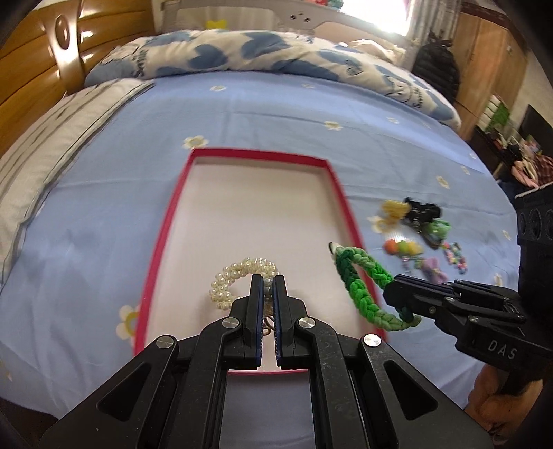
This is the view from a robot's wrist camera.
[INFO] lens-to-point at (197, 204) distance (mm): 262
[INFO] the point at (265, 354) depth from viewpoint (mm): 164
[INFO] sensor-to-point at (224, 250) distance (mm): 226
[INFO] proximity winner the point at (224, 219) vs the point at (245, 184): point at (224, 219)
